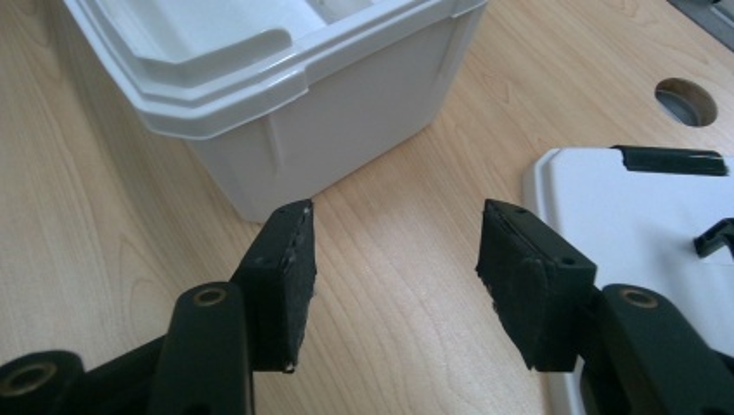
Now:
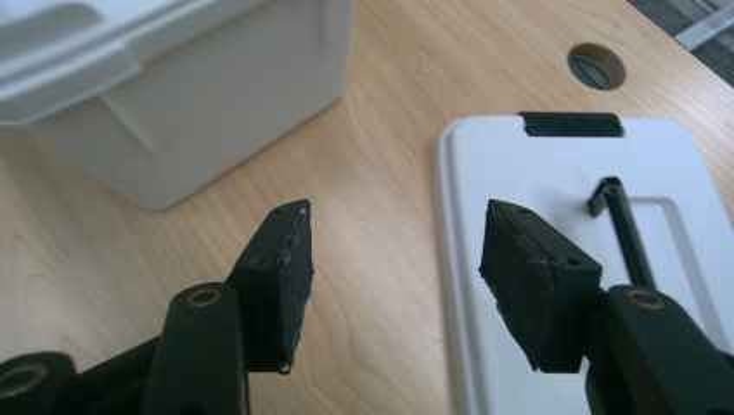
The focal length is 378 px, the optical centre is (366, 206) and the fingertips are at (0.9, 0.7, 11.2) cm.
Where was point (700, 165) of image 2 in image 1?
out of view
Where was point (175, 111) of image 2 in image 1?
[312, 131]
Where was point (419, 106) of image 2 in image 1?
[508, 134]
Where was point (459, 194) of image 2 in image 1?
[559, 225]
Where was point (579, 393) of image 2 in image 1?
out of view
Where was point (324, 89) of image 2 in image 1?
[424, 114]
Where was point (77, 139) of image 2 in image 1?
[231, 153]
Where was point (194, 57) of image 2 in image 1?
[345, 81]
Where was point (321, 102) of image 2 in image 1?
[417, 127]
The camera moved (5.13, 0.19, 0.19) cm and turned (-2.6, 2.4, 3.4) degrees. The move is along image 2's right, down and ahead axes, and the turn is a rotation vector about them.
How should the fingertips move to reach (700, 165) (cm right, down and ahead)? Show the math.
Match in image 1: out of view, so can't triangulate
Depth ≈ 25.0 cm
Right of the camera ≈ 22.4 cm
Down from the camera ≈ -2.8 cm
Offset = (right, down, depth) - fingertips = (22.4, -2.8, 25.0) - (0.9, 0.7, 11.2) = (21.5, -3.5, 13.8) cm
Is that point where the fingertips would close? no
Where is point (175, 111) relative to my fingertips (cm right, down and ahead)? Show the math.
Match in image 1: (312, 131)
Lens distortion: small
With the camera's turn undone = (312, 131) rotated by (2.6, -2.4, -3.4) degrees = (290, 116)
Shift in x = 290 - 175 = 115 px
Pixels from centre = 290 - 366 = -76 px
Depth = (focal length * move right - pixels from centre * move ahead) / shift = (378 * 5.13 - (-76) * 0.19) / 115 = (1939.14 - (-14.44)) / 115 = 1953.58 / 115 = 17.0 cm
Right of the camera = (x - centre x) * depth / focal length = (175 - 366) * 17.0 / 378 = -8.6 cm
Down from the camera = (y - centre y) * depth / focal length = (111 - 206) * 17.0 / 378 = -4.3 cm
Offset = (right, down, depth) - fingertips = (-8.6, -4.3, 17.0) - (0.9, 0.7, 11.2) = (-9.5, -5.0, 5.8) cm
Is that point where the fingertips would close? no
